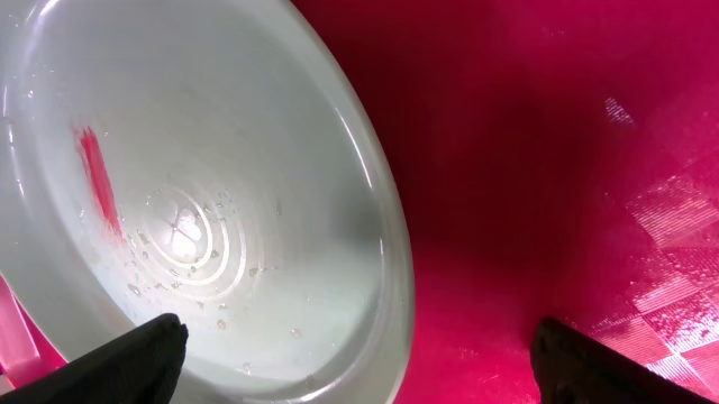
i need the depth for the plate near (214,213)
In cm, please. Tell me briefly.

It's 12.8 cm away.

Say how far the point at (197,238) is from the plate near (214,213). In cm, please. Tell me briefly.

It's about 1.5 cm.

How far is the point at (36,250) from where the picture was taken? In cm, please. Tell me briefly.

16.8 cm or so.

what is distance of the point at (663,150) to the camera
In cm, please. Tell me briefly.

Maybe 7.7 cm.

